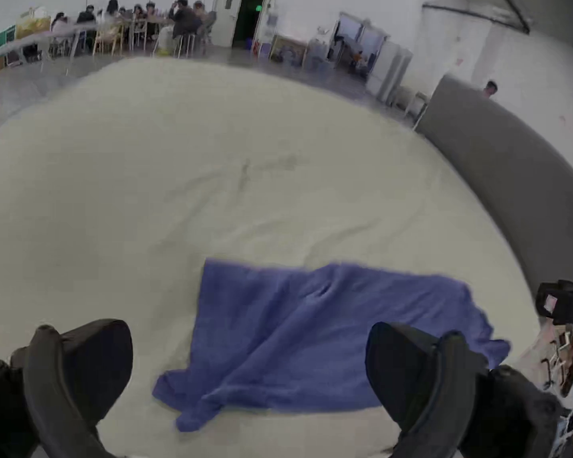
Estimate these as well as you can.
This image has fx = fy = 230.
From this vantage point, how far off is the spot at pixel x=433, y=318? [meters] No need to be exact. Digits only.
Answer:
0.31
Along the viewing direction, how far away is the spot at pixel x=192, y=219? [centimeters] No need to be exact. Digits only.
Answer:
30
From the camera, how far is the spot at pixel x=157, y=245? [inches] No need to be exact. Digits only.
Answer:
10
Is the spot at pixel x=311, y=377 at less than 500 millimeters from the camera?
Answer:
yes
